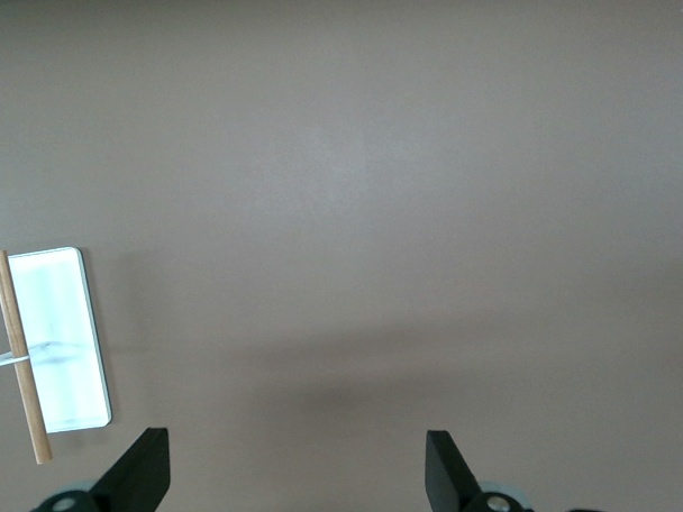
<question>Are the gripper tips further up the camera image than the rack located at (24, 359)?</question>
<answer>No.</answer>
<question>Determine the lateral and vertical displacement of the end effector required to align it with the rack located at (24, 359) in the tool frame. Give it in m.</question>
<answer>0.318 m to the left / 0.057 m down.</answer>
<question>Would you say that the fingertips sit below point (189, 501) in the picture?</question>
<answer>No.</answer>
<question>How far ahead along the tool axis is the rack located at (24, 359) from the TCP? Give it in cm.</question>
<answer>About 29.7 cm.</answer>
